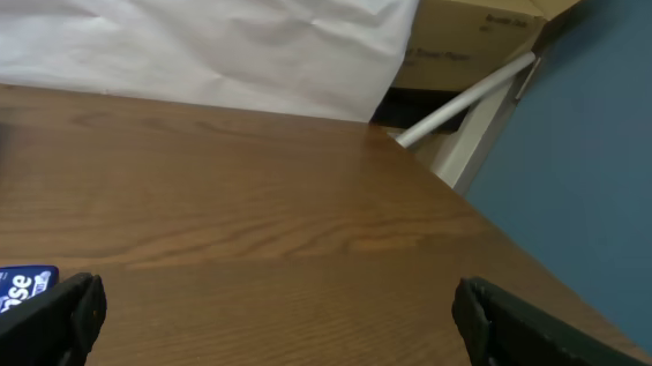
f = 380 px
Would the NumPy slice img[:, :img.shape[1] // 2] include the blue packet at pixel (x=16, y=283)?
yes
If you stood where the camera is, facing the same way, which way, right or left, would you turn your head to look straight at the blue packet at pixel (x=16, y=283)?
left
